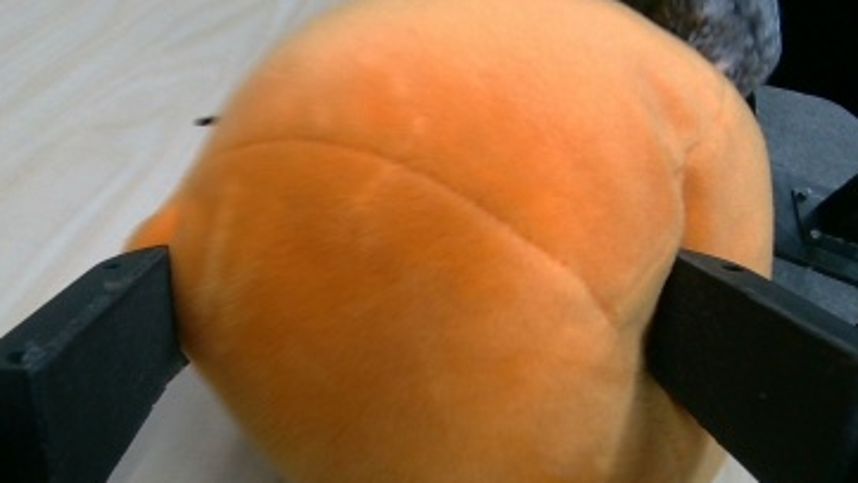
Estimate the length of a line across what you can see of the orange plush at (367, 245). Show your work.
True size ~ 12.5 cm
Edges: (129, 245), (771, 245)
Apparent size = 771 - 129 = 642 px
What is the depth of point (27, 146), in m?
0.18
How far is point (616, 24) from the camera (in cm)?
8.5
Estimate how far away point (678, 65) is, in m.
0.09
